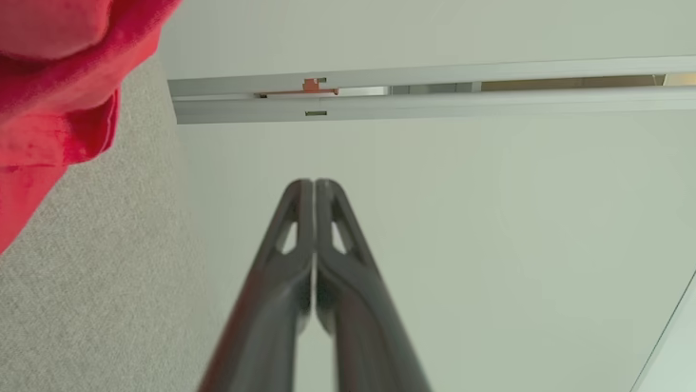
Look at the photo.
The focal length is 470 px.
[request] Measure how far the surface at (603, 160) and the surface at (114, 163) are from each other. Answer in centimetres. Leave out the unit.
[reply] 78.9
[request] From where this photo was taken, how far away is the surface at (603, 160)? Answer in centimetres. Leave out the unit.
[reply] 82.1
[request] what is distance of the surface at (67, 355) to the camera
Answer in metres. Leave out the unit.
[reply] 0.231
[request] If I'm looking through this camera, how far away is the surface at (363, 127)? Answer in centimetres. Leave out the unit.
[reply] 76.3
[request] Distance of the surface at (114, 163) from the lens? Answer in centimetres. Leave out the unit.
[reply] 28.3
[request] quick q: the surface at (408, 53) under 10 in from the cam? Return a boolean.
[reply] false
